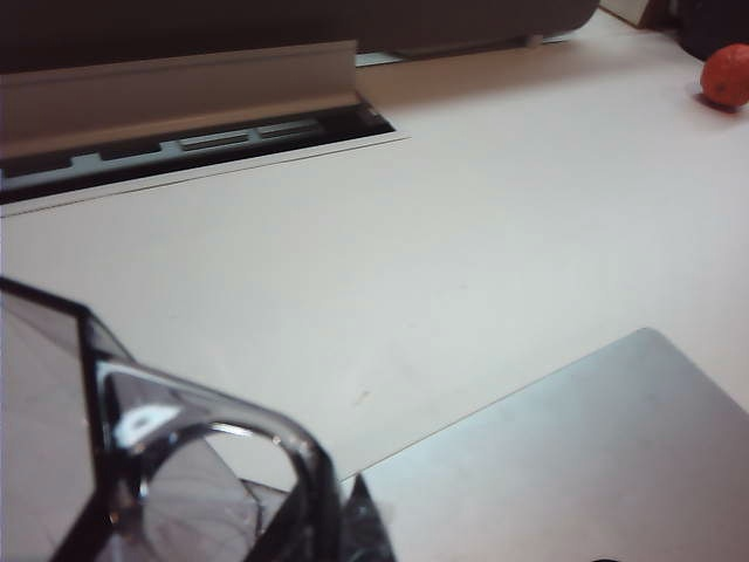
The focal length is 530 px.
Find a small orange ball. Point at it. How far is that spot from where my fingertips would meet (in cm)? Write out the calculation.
Where the fingertips would meet: pixel (332, 495), depth ≈ 9.5 cm
Small orange ball: pixel (726, 73), depth ≈ 71.4 cm
Ahead = object depth - fingertip depth = 71.4 - 9.5 = 61.9 cm
Right of the fingertips ≈ 46.8 cm
Down from the fingertips ≈ -31.9 cm
Total distance = √(ahead² + right² + down²) = √(61.9² + 46.8² + (-31.9)²) = 83.9 cm
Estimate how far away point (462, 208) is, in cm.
49.5
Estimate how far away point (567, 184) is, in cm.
54.9
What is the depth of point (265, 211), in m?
0.456
